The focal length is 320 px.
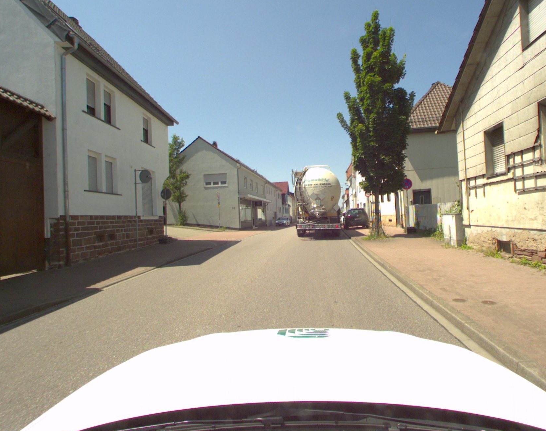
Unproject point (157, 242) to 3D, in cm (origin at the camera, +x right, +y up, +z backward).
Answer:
(-601, -139, -1755)

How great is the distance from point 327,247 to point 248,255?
3.27 m

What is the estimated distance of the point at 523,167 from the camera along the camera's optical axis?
6.36m

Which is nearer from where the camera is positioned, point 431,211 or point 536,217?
point 536,217

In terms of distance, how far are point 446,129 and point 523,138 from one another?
4.04m

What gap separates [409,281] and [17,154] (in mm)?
10957

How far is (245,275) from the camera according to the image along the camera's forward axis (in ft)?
25.2

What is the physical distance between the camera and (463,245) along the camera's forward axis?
373 inches

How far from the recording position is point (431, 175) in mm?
19750

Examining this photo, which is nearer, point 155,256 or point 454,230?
point 454,230

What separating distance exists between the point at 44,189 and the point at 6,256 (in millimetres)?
2273

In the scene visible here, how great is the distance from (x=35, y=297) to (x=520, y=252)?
10.3m

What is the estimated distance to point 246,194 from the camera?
32.4 meters

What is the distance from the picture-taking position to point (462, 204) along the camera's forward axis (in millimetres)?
9347

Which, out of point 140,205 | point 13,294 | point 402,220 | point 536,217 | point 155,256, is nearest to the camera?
point 536,217

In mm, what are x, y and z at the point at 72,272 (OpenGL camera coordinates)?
(-5686, -1604, -9749)

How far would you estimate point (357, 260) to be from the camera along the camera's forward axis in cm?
913

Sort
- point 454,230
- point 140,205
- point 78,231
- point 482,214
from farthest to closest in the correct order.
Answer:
1. point 140,205
2. point 78,231
3. point 454,230
4. point 482,214

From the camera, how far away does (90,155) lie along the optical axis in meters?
12.5

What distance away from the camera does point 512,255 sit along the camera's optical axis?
701 centimetres

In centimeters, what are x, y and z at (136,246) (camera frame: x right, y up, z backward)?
(-596, -135, -1483)

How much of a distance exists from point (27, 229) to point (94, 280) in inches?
116

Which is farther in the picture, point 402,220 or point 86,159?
point 402,220
